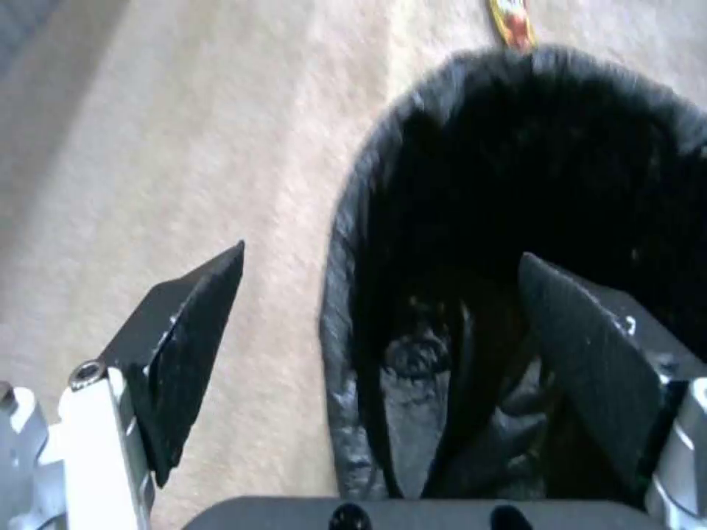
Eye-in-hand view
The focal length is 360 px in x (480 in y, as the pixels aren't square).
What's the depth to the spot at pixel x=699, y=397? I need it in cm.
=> 6.3 centimeters
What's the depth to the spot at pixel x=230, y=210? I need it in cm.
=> 47.5 centimeters
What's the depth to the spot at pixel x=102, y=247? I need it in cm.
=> 43.9 centimeters
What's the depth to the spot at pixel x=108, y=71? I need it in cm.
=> 55.3 centimeters
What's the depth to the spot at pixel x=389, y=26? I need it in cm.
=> 63.8 centimeters
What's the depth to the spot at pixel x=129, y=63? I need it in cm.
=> 56.1 centimeters
